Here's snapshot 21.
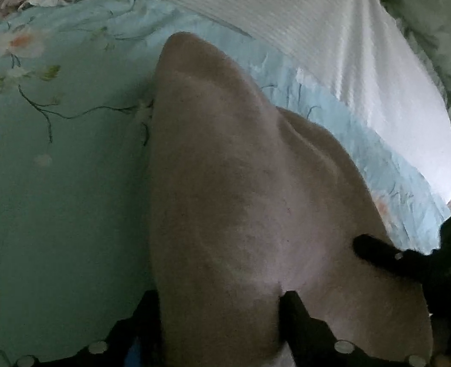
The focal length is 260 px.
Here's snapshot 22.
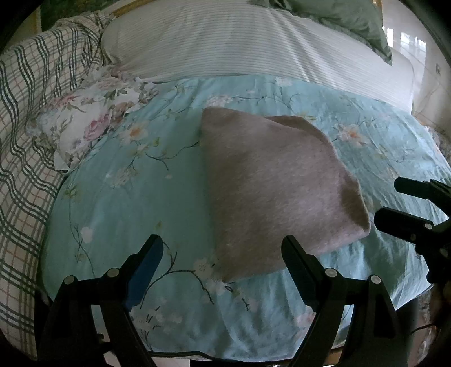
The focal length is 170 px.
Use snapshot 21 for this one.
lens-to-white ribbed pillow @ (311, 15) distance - 42.9cm
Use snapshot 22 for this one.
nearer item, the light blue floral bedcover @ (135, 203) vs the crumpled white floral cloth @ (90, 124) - the light blue floral bedcover
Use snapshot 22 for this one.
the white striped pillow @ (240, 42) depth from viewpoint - 41.0cm
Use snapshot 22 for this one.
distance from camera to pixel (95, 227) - 24.3cm
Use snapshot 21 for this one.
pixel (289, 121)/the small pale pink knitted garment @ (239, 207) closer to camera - the small pale pink knitted garment @ (239, 207)
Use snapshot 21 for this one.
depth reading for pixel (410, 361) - 5.3cm
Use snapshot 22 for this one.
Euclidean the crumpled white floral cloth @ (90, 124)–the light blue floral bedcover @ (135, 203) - 32.5cm
